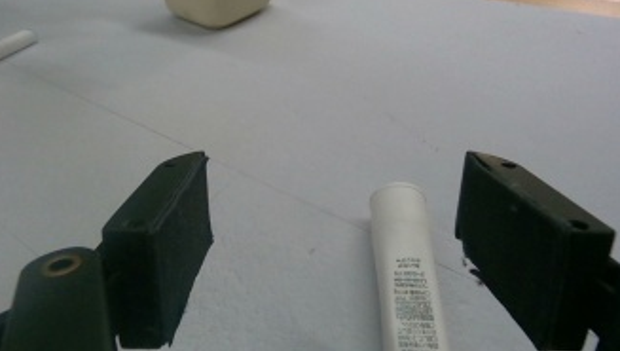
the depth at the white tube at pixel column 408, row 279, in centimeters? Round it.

Roughly 15 centimeters.

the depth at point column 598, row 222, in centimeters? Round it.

Roughly 7 centimeters.

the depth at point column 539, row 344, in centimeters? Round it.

Roughly 8 centimeters.

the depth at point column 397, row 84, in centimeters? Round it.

Roughly 28 centimeters.

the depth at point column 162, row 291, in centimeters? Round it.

Roughly 7 centimeters.

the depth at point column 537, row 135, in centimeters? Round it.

Roughly 23 centimeters.

